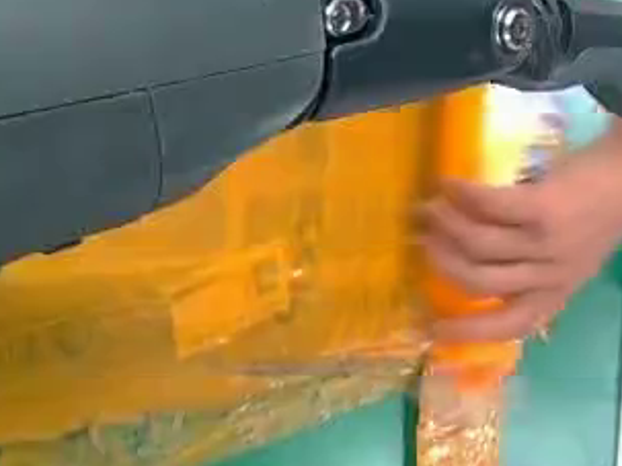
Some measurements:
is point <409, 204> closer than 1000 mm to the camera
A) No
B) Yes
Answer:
B
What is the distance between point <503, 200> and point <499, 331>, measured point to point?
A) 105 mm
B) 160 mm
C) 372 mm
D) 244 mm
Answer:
A
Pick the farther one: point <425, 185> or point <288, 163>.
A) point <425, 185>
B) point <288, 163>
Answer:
A
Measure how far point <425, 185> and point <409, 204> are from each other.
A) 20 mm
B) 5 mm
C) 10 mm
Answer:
A
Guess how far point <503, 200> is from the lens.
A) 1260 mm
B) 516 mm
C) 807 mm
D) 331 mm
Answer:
B
